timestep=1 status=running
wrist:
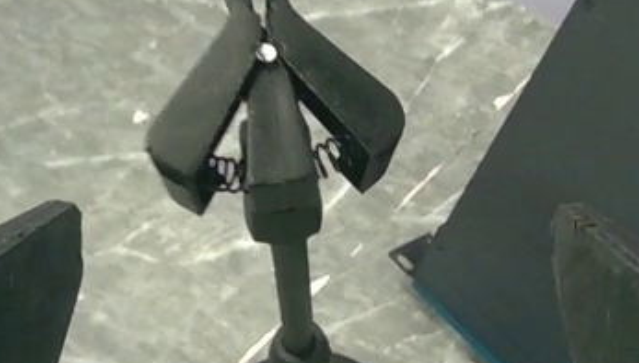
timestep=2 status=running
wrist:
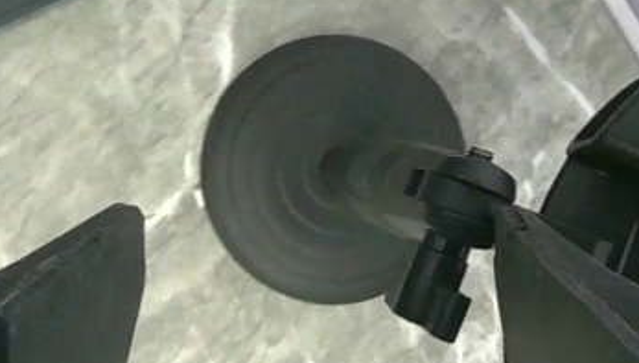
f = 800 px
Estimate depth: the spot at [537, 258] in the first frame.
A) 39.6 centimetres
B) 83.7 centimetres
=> A
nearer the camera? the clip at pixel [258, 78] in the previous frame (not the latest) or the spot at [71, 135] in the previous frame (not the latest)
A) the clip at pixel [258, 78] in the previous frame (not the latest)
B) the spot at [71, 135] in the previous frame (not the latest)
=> A
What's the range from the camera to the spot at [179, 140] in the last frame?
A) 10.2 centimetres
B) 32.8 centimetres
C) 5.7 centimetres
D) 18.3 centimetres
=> B
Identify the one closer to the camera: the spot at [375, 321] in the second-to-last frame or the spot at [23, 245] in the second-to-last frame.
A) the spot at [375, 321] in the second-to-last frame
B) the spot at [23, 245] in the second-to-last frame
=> B
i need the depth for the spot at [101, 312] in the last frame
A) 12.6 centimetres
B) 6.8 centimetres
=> A
